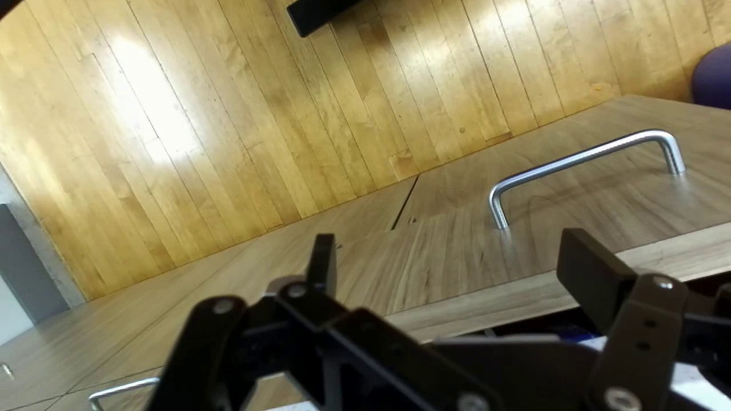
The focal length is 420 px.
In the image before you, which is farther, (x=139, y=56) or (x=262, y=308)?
(x=139, y=56)

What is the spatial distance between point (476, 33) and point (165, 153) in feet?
2.993

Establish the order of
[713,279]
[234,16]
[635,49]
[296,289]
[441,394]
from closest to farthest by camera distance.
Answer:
1. [441,394]
2. [296,289]
3. [713,279]
4. [635,49]
5. [234,16]

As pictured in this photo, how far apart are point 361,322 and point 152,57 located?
4.245 feet

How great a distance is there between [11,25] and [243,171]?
84.1 cm

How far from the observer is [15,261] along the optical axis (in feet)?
4.748

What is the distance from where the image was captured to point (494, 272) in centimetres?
34.3

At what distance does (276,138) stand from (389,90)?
0.329m

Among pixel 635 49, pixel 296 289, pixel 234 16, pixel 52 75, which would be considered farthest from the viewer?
pixel 52 75

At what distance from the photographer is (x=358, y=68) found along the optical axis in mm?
1000

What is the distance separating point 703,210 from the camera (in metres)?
0.295

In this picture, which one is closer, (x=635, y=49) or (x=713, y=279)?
(x=713, y=279)

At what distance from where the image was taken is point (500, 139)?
0.968 meters

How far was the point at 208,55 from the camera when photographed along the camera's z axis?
1.107 m

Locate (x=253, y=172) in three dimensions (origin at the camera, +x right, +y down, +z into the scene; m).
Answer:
(-0.317, -0.091, 1.156)

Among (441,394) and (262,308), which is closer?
(441,394)

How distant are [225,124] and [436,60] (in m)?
0.585

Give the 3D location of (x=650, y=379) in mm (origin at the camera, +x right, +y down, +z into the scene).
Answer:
(51, 31, 76)

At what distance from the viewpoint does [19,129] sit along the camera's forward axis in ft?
4.409

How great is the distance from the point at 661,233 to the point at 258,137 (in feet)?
3.248

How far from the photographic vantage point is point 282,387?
320 mm

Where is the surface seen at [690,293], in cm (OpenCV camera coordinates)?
(9.0, 2.5, 11.8)

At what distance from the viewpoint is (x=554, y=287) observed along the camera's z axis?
0.309 metres
